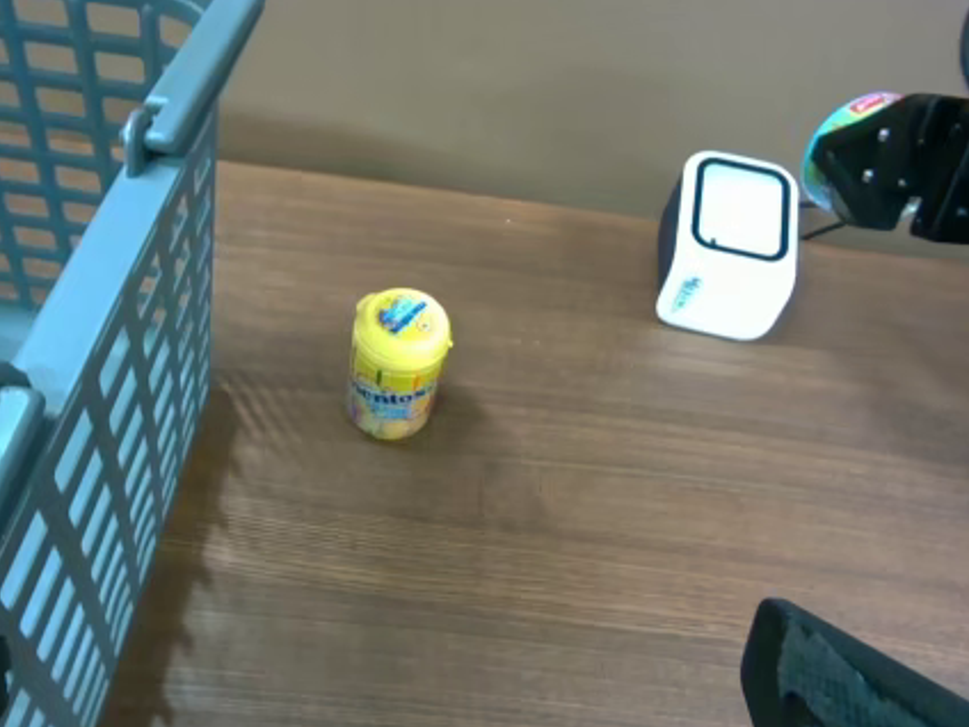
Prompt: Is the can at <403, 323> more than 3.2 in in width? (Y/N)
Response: N.

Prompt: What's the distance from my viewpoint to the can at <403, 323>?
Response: About 16.8 in.

